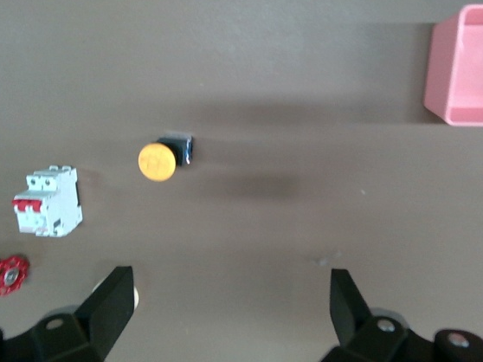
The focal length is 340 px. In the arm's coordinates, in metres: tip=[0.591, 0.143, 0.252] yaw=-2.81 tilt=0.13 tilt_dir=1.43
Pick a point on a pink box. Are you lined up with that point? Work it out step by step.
Pink box: at (479, 78)
Where the gripper would land: (258, 156)
Offset right in the picture ≈ 0.252 m
Offset up in the picture ≈ 0.092 m
Picture right, in the arm's axes = (cos(yaw), sin(yaw)) = (cos(-2.81), sin(-2.81)) = (-0.946, -0.326)
Picture up, in the arm's axes = (-sin(yaw), cos(yaw)) = (0.326, -0.946)
Move = offset right · picture right + offset up · picture up = 0.252 · (-0.946, -0.326) + 0.092 · (0.326, -0.946) = (-0.208, -0.169) m
New position = tip + move = (0.591, 0.143) + (-0.208, -0.169) = (0.383, -0.026) m
Distance to move = √((-0.208)² + (-0.169)²) = 0.268 m
Lined up (within 0.02 m)? 0.268 ≥ 0.02, so no
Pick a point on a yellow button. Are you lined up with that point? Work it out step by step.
Yellow button: at (156, 158)
Where the gripper would land: (258, 156)
Offset right in the picture ≈ -0.100 m
Offset up in the picture ≈ 0.016 m
Picture right, in the arm's axes = (cos(yaw), sin(yaw)) = (cos(-2.81), sin(-2.81)) = (-0.946, -0.326)
Picture up, in the arm's axes = (-sin(yaw), cos(yaw)) = (0.326, -0.946)
Move = offset right · picture right + offset up · picture up = -0.100 · (-0.946, -0.326) + 0.016 · (0.326, -0.946) = (0.100, 0.017) m
New position = tip + move = (0.591, 0.143) + (0.100, 0.017) = (0.691, 0.160) m
Distance to move = √(0.100² + 0.017²) = 0.101 m
Lined up (within 0.02 m)? 0.101 ≥ 0.02, so no
